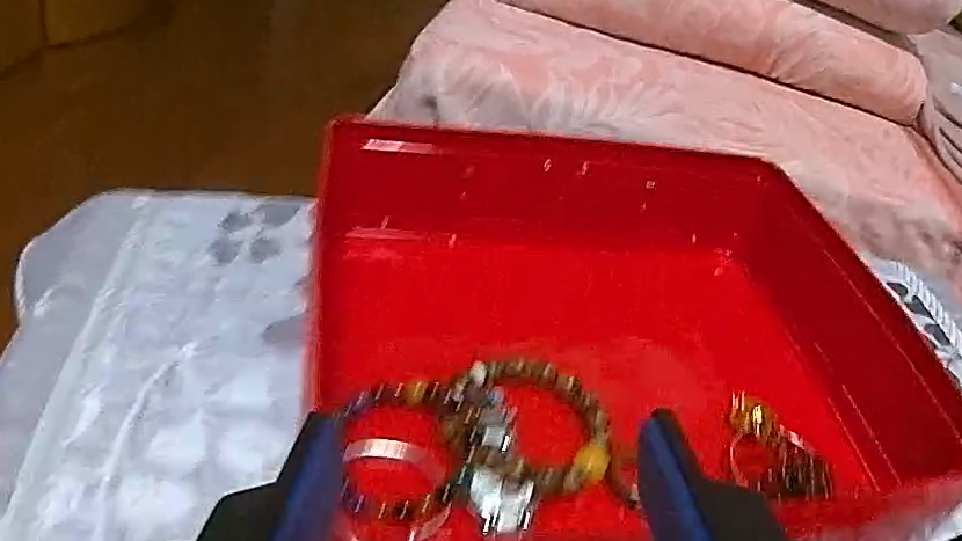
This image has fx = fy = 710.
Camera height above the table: 21.4 cm.
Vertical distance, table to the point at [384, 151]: 5.0 cm.
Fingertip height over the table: 11.3 cm.
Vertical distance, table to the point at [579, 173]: 4.5 cm.
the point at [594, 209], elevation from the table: 2.4 cm.
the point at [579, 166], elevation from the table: 4.9 cm.
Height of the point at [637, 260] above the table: 0.0 cm.
